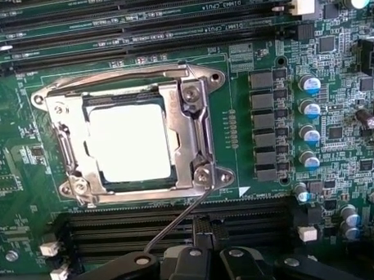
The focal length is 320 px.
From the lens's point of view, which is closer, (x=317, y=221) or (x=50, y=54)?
(x=50, y=54)

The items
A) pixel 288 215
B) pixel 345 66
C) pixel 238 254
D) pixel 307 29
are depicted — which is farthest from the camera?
pixel 288 215

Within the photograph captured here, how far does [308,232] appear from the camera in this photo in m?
0.171

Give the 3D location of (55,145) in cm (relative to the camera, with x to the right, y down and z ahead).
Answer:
(-7.4, 0.3, 18.1)

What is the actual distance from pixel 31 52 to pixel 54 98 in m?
0.025

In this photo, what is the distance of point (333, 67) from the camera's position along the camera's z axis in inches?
6.13

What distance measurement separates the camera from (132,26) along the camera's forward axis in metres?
0.151

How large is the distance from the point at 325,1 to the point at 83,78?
122mm

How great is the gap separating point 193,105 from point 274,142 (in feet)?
0.149

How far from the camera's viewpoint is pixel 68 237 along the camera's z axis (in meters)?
0.197

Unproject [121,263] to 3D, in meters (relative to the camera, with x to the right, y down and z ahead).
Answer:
(-0.020, 0.038, 0.099)

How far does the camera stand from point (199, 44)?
0.151 metres

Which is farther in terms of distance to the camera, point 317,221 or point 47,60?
point 317,221

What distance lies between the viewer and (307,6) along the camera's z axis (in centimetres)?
12.8

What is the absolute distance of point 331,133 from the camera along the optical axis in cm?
16.8

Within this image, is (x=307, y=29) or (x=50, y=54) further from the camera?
(x=50, y=54)

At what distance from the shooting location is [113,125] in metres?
0.167

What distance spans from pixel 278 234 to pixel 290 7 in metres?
0.125

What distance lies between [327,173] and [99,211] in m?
0.135

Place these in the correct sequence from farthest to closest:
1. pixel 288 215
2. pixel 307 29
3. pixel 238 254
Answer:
pixel 288 215, pixel 307 29, pixel 238 254

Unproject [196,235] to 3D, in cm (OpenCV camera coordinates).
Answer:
(0.4, 3.9, 13.3)

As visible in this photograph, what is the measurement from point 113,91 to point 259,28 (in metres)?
0.078

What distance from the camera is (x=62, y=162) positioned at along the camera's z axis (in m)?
0.182
